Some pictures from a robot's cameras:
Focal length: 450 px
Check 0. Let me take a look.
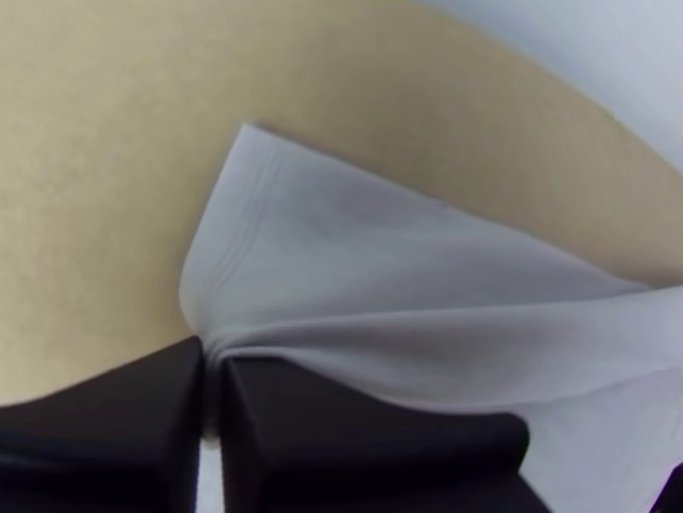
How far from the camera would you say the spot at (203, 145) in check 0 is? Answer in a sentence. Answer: The camera sees the spot at (203, 145) in check 0 at a depth of 16.0 cm.
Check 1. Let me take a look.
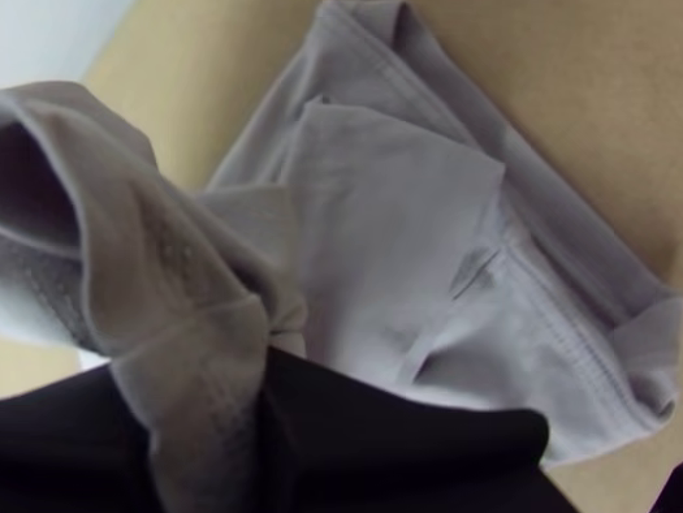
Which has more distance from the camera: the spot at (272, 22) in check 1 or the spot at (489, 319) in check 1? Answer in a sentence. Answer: As for the spot at (489, 319) in check 1 and the spot at (272, 22) in check 1, the farther away is the spot at (272, 22) in check 1.
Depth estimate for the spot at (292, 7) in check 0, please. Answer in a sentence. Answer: The distance between the lens and the spot at (292, 7) in check 0 is 20.7 cm.
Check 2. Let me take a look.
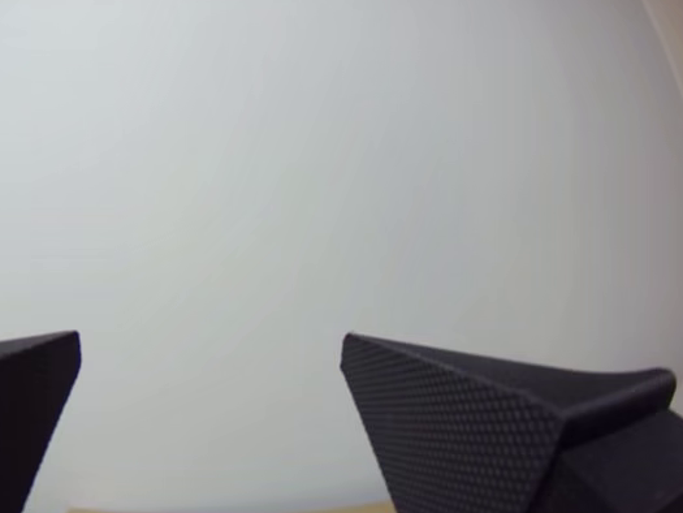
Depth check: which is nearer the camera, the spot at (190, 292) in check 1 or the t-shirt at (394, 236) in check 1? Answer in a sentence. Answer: In the comparison between the spot at (190, 292) in check 1 and the t-shirt at (394, 236) in check 1, the closer to the camera is the spot at (190, 292) in check 1.
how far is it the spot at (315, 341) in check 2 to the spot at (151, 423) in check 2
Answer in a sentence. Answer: As the crow flies, the spot at (315, 341) in check 2 to the spot at (151, 423) in check 2 is 24.6 cm.
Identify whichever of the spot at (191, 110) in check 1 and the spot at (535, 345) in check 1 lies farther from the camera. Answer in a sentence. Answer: Between the spot at (191, 110) in check 1 and the spot at (535, 345) in check 1, the one lying at greater depth is the spot at (191, 110) in check 1.
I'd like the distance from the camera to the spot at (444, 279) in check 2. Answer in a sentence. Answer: The picture puts the spot at (444, 279) in check 2 at a depth of 66.5 cm.
